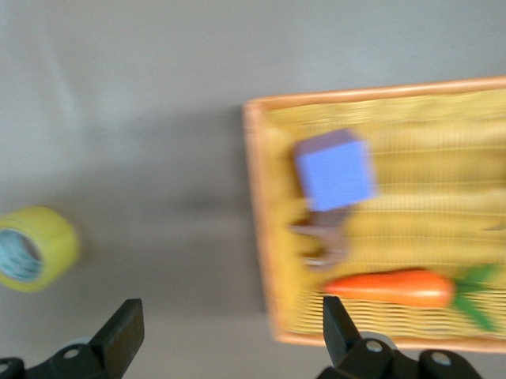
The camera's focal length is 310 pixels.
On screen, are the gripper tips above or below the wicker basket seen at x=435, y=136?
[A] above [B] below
B
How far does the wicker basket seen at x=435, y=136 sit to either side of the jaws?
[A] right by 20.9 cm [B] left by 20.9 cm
A
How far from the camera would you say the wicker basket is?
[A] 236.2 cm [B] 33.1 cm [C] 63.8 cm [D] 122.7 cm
B
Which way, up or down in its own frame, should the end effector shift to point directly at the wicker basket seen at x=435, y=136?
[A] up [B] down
A
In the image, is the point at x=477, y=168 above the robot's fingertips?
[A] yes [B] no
A
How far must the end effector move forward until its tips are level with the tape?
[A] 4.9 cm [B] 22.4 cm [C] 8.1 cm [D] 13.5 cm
B
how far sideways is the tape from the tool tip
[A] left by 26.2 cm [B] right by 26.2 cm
A
